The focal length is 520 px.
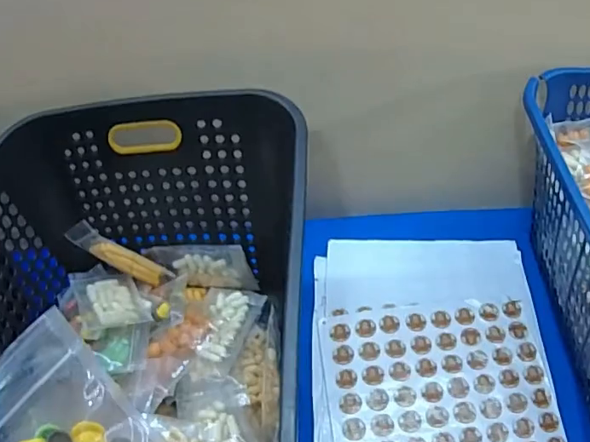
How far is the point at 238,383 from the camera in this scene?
659 millimetres

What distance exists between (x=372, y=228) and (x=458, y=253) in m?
0.155

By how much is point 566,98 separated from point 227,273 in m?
0.567

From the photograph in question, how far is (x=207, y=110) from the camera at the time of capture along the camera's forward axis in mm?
638

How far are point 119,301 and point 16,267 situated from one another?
16.0cm

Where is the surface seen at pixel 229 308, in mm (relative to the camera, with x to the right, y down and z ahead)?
(-94, 121, 728)

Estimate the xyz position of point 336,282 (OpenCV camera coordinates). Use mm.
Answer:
(66, 100, 838)

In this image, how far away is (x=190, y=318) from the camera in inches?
27.67

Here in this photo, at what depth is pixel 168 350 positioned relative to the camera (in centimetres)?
66.6

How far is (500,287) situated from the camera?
31.37 inches

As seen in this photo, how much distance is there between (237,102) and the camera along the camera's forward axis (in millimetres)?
622

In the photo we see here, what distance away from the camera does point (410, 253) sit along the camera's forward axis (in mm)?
857

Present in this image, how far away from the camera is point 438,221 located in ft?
2.941

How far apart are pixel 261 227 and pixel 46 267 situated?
33.5cm

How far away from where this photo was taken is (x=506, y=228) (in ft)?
2.851

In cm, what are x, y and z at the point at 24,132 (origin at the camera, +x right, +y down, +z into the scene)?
(-36.6, -12.6, 62.8)
